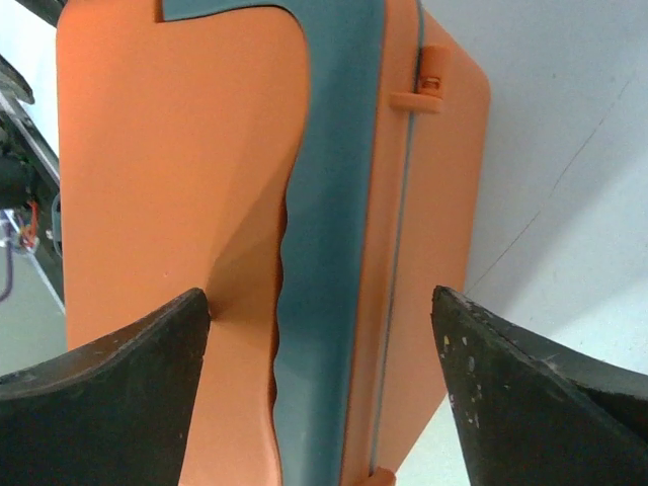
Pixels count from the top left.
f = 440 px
What's the distance to the point at (224, 28) from the camera position (m)?

Approximately 0.13 metres

How far into the scene is the point at (442, 180), counting from the camera (m)?

Approximately 0.17 metres

Depth check: which is nearer the camera, the point at (499, 39) or the point at (159, 332)?

The point at (159, 332)

Compare the depth of the point at (389, 336) and the point at (580, 323); which is closer to the camera?

The point at (389, 336)

